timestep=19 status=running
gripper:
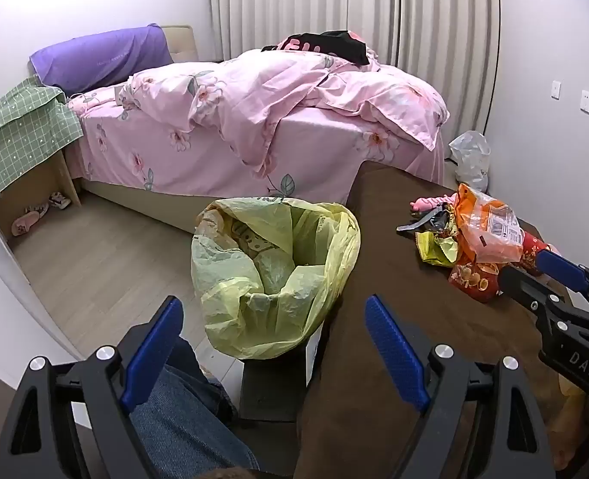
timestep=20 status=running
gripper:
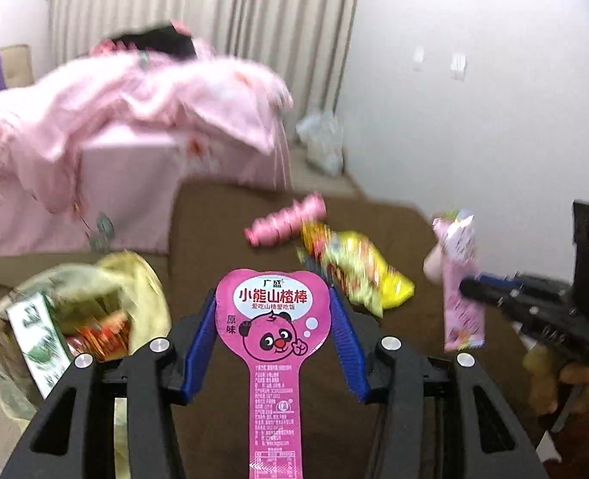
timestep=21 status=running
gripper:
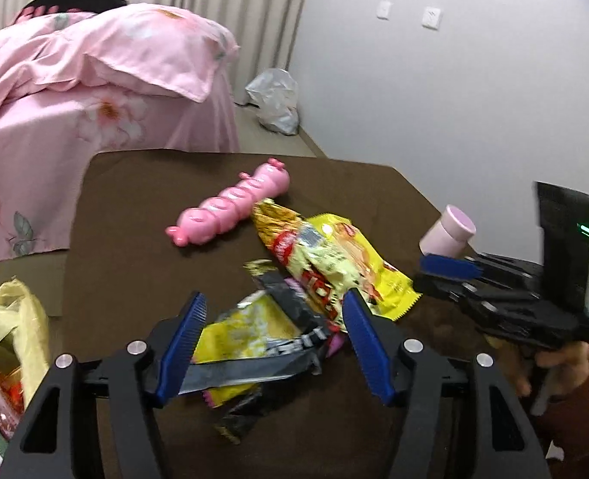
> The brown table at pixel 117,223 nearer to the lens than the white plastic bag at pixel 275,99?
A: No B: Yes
B
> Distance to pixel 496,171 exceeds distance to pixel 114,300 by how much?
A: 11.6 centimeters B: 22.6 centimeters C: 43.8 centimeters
C
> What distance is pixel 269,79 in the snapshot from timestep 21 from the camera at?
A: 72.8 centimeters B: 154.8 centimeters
B
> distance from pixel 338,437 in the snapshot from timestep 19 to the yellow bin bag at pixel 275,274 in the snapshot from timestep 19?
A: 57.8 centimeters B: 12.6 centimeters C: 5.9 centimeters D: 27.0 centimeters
D
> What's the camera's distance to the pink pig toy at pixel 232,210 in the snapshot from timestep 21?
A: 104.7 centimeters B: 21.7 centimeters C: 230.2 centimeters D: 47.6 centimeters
B
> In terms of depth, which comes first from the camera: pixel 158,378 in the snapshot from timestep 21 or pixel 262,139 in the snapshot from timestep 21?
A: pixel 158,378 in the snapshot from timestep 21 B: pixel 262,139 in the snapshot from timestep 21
A
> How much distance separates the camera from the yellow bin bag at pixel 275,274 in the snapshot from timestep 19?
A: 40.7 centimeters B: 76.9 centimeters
A
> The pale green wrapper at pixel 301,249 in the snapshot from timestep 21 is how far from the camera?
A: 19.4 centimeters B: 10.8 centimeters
A
